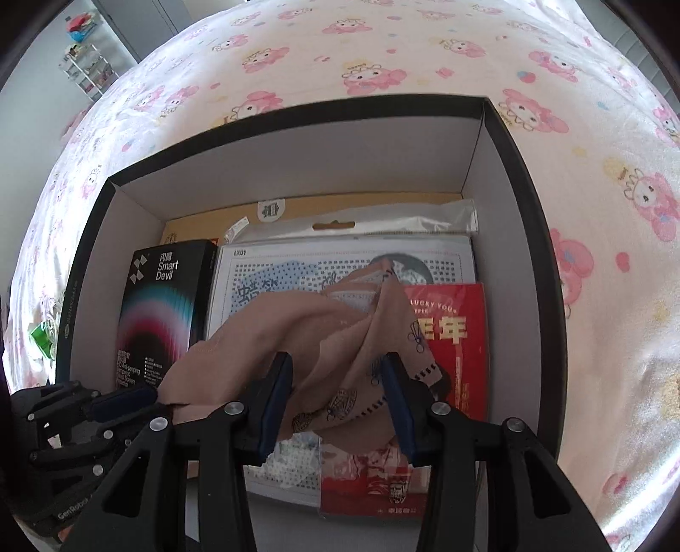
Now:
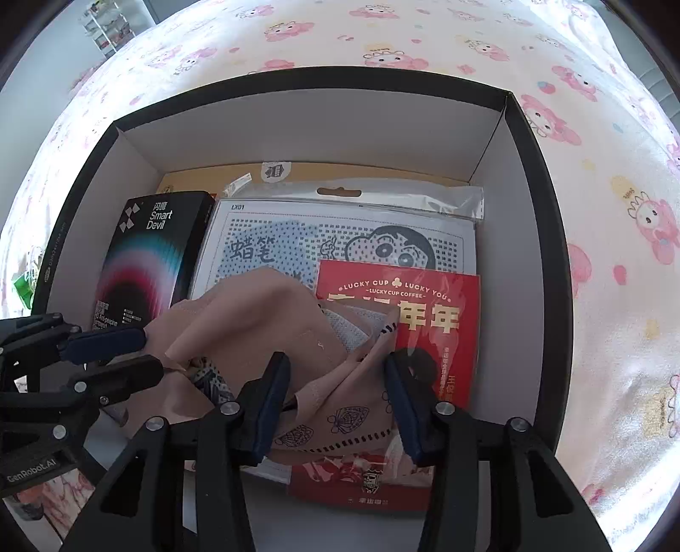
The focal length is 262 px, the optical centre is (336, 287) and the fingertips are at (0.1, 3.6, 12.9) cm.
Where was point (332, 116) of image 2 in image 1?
[319, 148]
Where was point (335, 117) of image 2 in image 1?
[322, 149]
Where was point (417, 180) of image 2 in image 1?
[408, 202]
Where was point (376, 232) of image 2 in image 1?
[373, 262]
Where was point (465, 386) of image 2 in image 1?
[480, 395]
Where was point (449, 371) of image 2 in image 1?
[462, 380]
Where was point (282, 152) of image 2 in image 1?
[275, 190]
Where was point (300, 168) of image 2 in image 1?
[294, 204]
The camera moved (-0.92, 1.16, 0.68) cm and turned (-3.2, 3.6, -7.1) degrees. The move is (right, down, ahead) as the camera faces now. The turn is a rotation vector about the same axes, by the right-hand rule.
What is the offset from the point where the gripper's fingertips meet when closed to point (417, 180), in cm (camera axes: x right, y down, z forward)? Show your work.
Match in image 1: (408, 202)
Lens distortion: too large to triangulate
Depth by eye ≈ 18.7 cm
Right of the camera ≈ 6.4 cm
Down from the camera ≈ -8.5 cm
Offset = (right, down, depth) − fingertips = (6.4, -8.5, 18.7) − (0.1, 3.6, 12.9) = (6.3, -12.1, 5.8) cm
Between the fingers? no
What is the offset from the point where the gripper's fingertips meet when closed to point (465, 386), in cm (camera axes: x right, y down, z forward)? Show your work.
Match in image 1: (480, 395)
Lens distortion: too large to triangulate
Depth by eye ≈ 13.1 cm
Right of the camera ≈ 7.4 cm
Down from the camera ≈ 5.7 cm
Offset = (right, down, depth) − fingertips = (7.4, 5.7, 13.1) − (0.1, 3.6, 12.9) = (7.3, 2.1, 0.2) cm
Between the fingers? no
